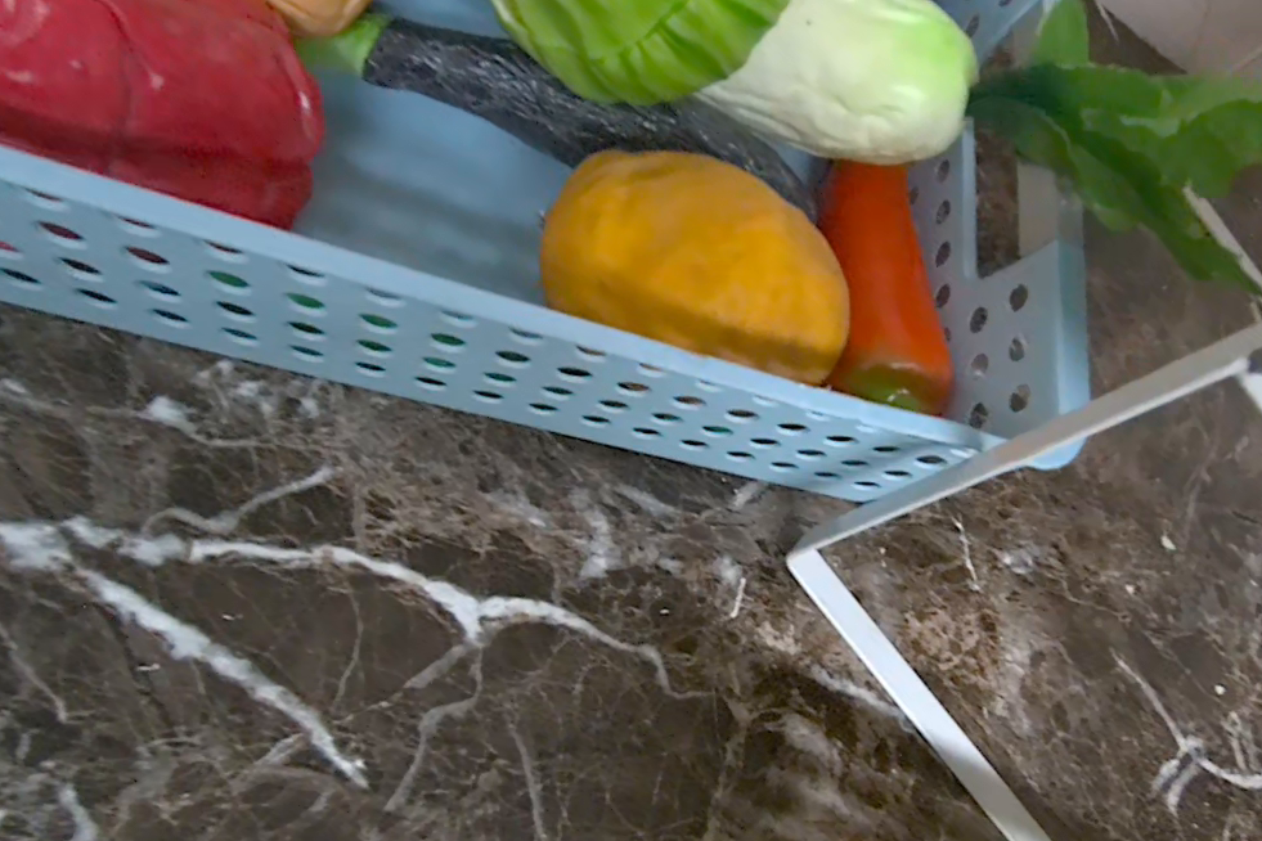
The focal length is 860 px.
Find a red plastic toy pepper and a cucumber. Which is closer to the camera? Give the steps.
Red plastic toy pepper: at (126, 66), depth ≈ 17.3 cm
Cucumber: at (468, 71), depth ≈ 24.1 cm
Comparison: 17.3 < 24.1
Closer: red plastic toy pepper
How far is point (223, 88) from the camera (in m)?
0.185
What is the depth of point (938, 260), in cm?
28.8
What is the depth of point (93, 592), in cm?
20.3
